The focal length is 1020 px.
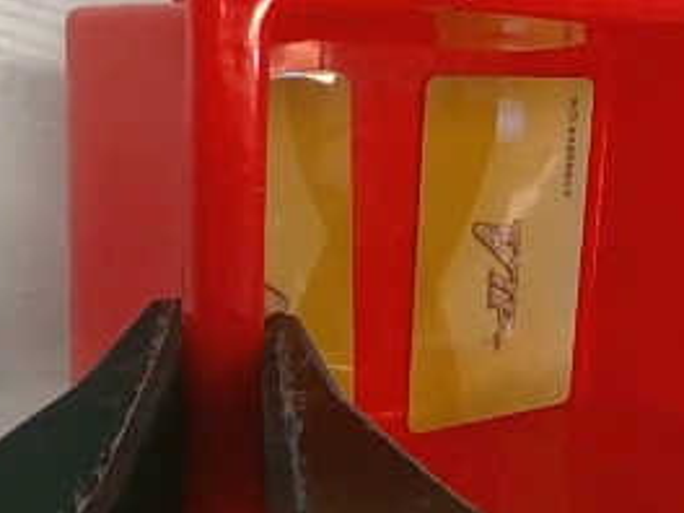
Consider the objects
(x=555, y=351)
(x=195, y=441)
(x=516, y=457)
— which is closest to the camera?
(x=195, y=441)

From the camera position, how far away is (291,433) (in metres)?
0.096

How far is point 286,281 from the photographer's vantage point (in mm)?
216

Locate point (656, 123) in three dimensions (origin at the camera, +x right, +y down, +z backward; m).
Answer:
(0.077, -0.033, -0.256)

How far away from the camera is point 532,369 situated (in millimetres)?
267

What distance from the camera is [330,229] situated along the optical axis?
8.73 inches

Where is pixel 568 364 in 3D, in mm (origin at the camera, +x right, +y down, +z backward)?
(59, 28, -274)

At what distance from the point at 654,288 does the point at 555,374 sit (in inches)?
1.31

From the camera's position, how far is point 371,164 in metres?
0.226

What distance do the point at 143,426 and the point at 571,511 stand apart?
0.489ft

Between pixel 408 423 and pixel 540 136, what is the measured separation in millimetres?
77

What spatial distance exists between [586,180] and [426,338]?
61 millimetres

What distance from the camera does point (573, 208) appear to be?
0.264 meters

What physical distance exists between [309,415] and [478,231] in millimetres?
152

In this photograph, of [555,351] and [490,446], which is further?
[555,351]

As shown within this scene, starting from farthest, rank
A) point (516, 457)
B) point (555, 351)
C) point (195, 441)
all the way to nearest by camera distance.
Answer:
point (555, 351)
point (516, 457)
point (195, 441)

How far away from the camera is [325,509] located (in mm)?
79

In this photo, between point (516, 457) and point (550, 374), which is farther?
point (550, 374)

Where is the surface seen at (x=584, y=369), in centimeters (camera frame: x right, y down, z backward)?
(6.4, 3.0, -27.6)

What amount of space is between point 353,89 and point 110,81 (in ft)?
0.196

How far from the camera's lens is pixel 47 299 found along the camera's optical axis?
0.247 meters

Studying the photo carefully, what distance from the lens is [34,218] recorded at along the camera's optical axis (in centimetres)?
24.3
